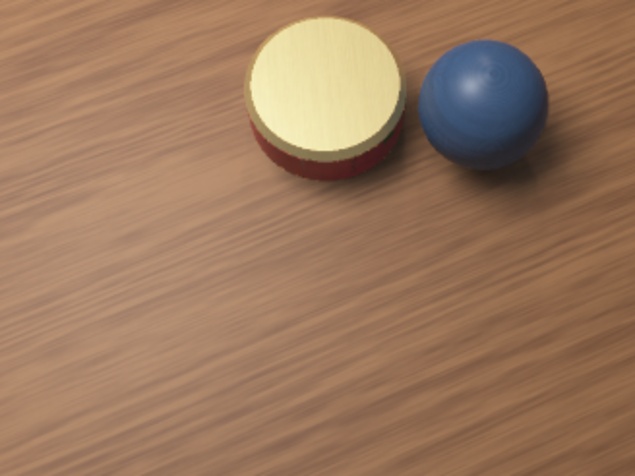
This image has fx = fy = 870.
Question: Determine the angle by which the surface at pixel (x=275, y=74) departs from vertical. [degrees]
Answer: 90

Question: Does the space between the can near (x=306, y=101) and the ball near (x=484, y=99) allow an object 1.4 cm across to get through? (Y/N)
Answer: N.

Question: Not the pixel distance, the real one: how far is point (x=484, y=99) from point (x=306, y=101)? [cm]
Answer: 9.2

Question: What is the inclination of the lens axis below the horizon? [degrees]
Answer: 72

